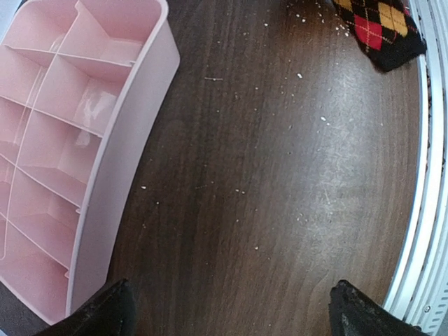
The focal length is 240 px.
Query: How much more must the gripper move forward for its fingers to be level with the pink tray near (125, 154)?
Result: 11.0 centimetres
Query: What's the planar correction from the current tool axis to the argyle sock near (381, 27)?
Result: 17.1 centimetres right, 16.0 centimetres up
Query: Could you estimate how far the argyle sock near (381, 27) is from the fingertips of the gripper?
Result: 29.9 centimetres
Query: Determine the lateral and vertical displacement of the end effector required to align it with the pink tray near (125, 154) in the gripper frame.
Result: 8.9 centimetres left, 2.7 centimetres up
